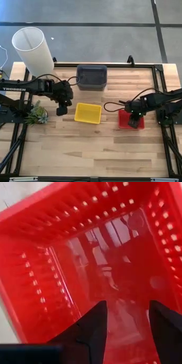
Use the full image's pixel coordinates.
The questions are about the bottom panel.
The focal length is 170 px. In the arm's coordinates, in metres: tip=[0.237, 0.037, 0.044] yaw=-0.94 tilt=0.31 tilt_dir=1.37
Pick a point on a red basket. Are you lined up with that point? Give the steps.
Red basket: pixel (99, 251)
Going straight down, the gripper lands at: (135, 291)
Gap right in the picture ~ -0.034 m
Gap up in the picture ~ 0.037 m
Picture right, in the arm's axes = (cos(yaw), sin(yaw)) = (cos(-0.94), sin(-0.94)) = (0.590, -0.808)
Picture up, in the arm's axes = (-sin(yaw), cos(yaw)) = (0.808, 0.590)
Move = gap right * picture right + gap up * picture up = -0.034 * (0.590, -0.808) + 0.037 * (0.808, 0.590) = (0.010, 0.049) m
New position = tip + move = (0.237, 0.037) + (0.010, 0.049) = (0.247, 0.086) m
Distance to move = sqrt(0.010**2 + 0.049**2) = 0.050 m
Lined up (within 0.02 m)? 0.050 >= 0.02, so no
